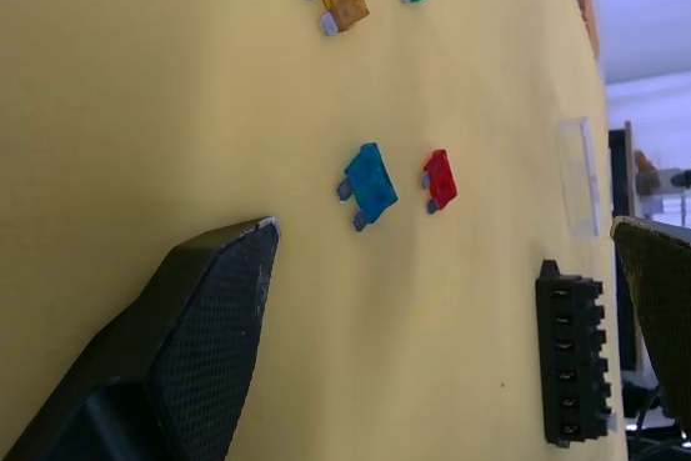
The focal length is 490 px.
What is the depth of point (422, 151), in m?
0.165
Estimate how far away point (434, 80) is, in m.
0.177
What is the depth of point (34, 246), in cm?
6.4
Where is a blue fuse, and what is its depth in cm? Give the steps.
Location: (367, 183)
Opposite edges: (352, 161), (380, 214)
Size in pixels = √((380 − 352)² + (214 − 161)²) = 60 px
True size ≈ 1.6 cm
Distance from the camera = focal length × true size / size in pixels = 490 × 1.6 / 60 = 13.1 cm
